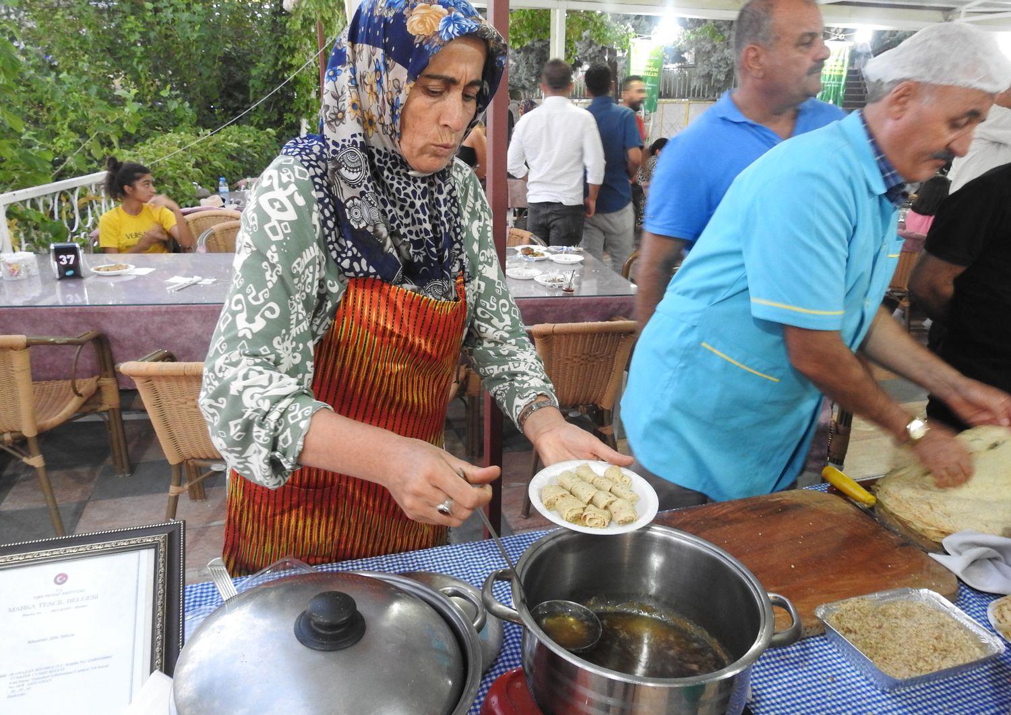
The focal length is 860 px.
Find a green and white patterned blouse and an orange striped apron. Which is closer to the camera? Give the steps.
Green and white patterned blouse: at (303, 313), depth: about 121.4 cm
Orange striped apron: at (367, 388), depth: about 137.3 cm
Depths: 121.4 < 137.3
Closer to the camera: green and white patterned blouse
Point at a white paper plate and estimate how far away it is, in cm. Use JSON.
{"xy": [598, 467], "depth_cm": 125.3}
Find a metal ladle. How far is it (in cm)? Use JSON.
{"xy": [553, 611], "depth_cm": 103.9}
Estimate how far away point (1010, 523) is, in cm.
149.2
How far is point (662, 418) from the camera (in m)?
1.720
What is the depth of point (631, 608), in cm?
113.6
